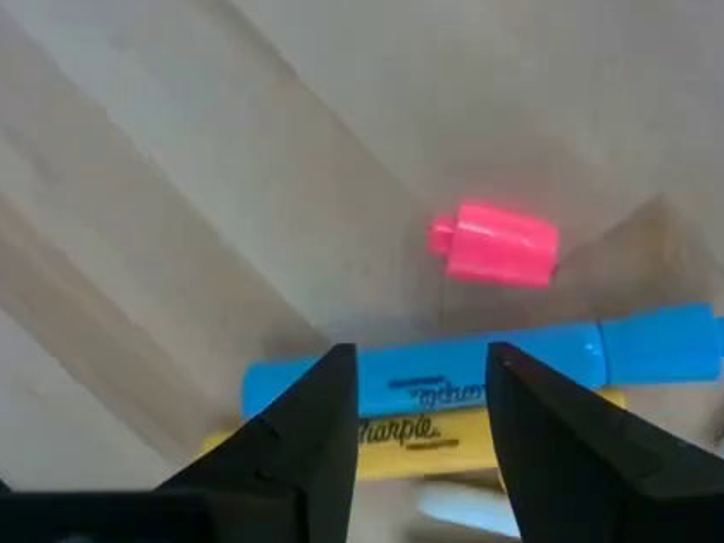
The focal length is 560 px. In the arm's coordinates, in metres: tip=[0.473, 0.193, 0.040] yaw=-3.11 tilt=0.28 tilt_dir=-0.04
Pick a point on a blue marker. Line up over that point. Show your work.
Blue marker: at (667, 343)
Where the gripper would land: (465, 299)
Error right in the image ≈ 0.047 m
Error up in the image ≈ -0.001 m
Image right, in the arm's axes = (cos(yaw), sin(yaw)) = (cos(-3.11), sin(-3.11)) = (-1.000, -0.032)
Image up, in the arm's axes = (-sin(yaw), cos(yaw)) = (0.032, -1.000)
Move = error right × image right + error up × image up = 0.047 × (-1.000, -0.032) + (-0.001) × (0.032, -1.000) = (-0.047, -0.001) m
Goal = tip + move = (0.473, 0.193) + (-0.047, -0.001) = (0.426, 0.192) m
Distance to move = √((-0.047)² + (-0.001)²) = 0.047 m
Lined up to begin with (within 0.02 m)? 0.047 ≥ 0.02, so no
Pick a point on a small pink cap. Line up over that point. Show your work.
Small pink cap: at (495, 243)
Where the gripper would land: (465, 299)
Error right in the image ≈ 0.007 m
Error up in the image ≈ 0.017 m
Image right, in the arm's axes = (cos(yaw), sin(yaw)) = (cos(-3.11), sin(-3.11)) = (-1.000, -0.032)
Image up, in the arm's axes = (-sin(yaw), cos(yaw)) = (0.032, -1.000)
Move = error right × image right + error up × image up = 0.007 × (-1.000, -0.032) + 0.017 × (0.032, -1.000) = (-0.006, -0.017) m
Goal = tip + move = (0.473, 0.193) + (-0.006, -0.017) = (0.467, 0.176) m
Distance to move = √((-0.006)² + (-0.017)²) = 0.018 m
Lined up to begin with (within 0.02 m)? 0.018 < 0.02, so yes
